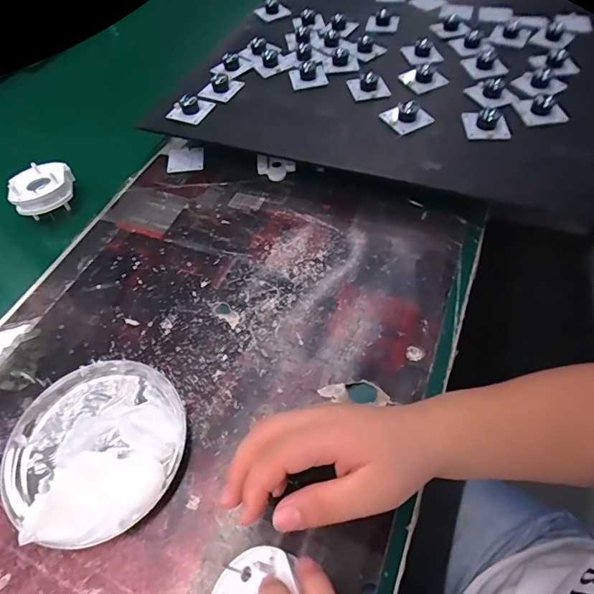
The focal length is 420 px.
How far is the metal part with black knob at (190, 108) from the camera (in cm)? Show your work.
Endpoints: (165, 117), (215, 105)
Real span ≈ 6.0 cm
Span in the image = √((215 - 165)² + (117 - 105)²) = 51 px
Depth = focal length · real span / span in the image = 420 · 6.0 / 51 = 49.4 cm
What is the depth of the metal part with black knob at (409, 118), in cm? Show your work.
Endpoints: (378, 116), (433, 122)
Real span ≈ 6.0 cm
Span in the image = √((433 - 378)² + (122 - 116)²) = 55 px
Depth = focal length · real span / span in the image = 420 · 6.0 / 55 = 45.8 cm
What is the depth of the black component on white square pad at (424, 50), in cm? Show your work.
Endpoints: (407, 61), (436, 48)
Real span ≈ 4.0 cm
Span in the image = √((436 - 407)² + (61 - 48)²) = 32 px
Depth = focal length · real span / span in the image = 420 · 4.0 / 32 = 52.5 cm
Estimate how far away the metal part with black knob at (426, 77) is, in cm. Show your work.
Endpoints: (398, 77), (448, 82)
Real span ≈ 6.0 cm
Span in the image = √((448 - 398)² + (82 - 77)²) = 50 px
Depth = focal length · real span / span in the image = 420 · 6.0 / 50 = 50.4 cm
